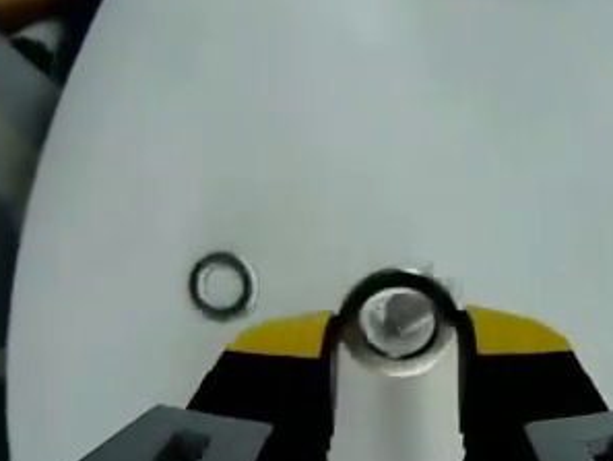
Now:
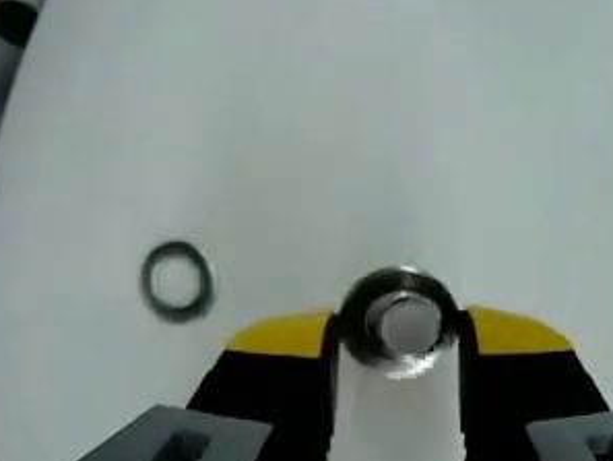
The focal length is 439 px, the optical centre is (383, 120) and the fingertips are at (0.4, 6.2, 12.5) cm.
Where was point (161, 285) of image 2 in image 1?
[207, 290]
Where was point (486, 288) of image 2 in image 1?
[483, 290]
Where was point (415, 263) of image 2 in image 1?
[419, 267]
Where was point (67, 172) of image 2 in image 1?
[111, 192]
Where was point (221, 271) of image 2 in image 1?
[261, 277]
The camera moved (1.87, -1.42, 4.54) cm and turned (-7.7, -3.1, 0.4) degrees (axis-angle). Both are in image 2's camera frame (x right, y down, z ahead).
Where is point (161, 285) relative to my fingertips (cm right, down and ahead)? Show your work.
Match in image 1: (207, 290)
Lens distortion: too large to triangulate
Depth: about 16.3 cm
Right of the camera: about -9.6 cm
Down from the camera: about 7.1 cm
Offset = (right, down, depth) - fingertips = (-9.6, 7.1, 16.3) - (0.4, 6.2, 12.5) = (-10.0, 0.9, 3.8) cm
Between the fingers? no
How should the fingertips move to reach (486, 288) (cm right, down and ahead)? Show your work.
Match in image 1: (483, 290)
Lens distortion: noticeable, but triangulation still works here
Without the rotation = (483, 290) rotated by (7.7, 3.1, -0.4) degrees = (505, 226)
Disparity in y = 226 - 288 = -62 px
Pixels from centre = 226 - 120 = 106 px
Depth = (focal length * move down - pixels from centre * move ahead) / disparity = (439 * (-1.42) - 106 * 4.54) / (-62) = (-623.38 - 481.24) / (-62) = -1104.62 / (-62) = 17.8 cm
Right of the camera: about 4.4 cm
Down from the camera: about 7.2 cm
Offset = (right, down, depth) - fingertips = (4.4, 7.2, 17.8) - (0.4, 6.2, 12.5) = (4.0, 1.0, 5.3) cm
Between the fingers? no
